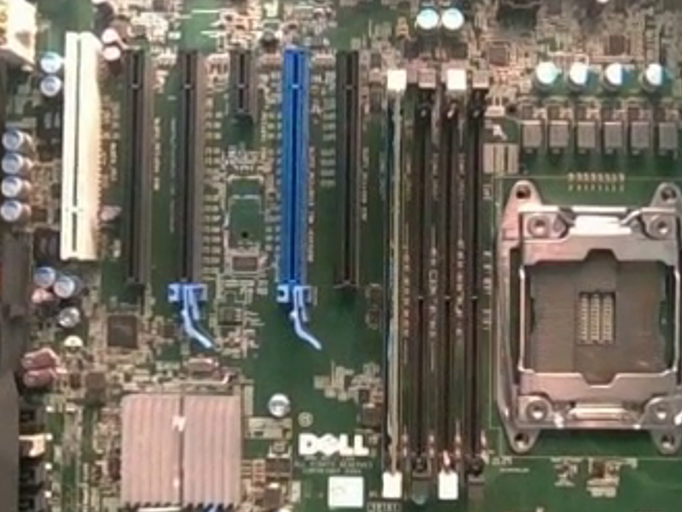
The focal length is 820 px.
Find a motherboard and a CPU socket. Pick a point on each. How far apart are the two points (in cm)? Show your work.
Motherboard: pixel (434, 243), depth ≈ 31.8 cm
CPU socket: pixel (600, 336), depth ≈ 31.5 cm
Gap across the image ≈ 7.3 cm
Depth gap = 31.8 - 31.5 = 0.3 cm
Distance = sqrt(gap across the image^2 + depth gap^2) = sqrt(7.3^2 + 0.3^2) = 7.3 cm
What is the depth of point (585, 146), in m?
0.314
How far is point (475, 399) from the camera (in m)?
0.315
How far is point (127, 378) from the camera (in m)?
0.321
